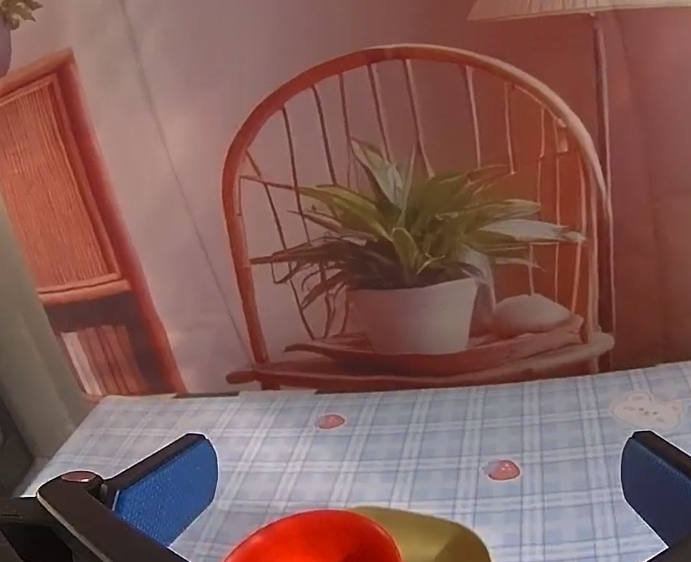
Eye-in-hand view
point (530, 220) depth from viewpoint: 62.1cm
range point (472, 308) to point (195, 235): 32.6cm
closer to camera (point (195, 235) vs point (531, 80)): point (531, 80)
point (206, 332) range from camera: 77.0cm
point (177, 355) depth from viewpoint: 78.9cm
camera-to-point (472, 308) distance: 67.7cm
